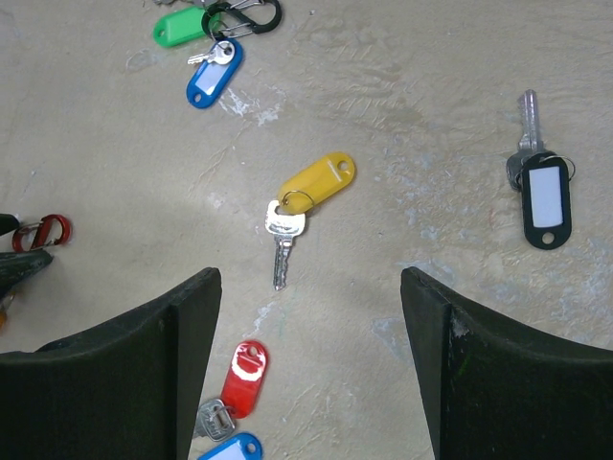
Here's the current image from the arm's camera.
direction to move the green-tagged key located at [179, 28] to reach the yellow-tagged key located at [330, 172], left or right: right
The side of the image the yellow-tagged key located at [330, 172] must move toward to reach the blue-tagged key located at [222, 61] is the left.
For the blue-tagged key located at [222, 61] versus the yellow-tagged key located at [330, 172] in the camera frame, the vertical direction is up.
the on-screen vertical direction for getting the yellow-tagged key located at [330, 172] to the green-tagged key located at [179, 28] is up
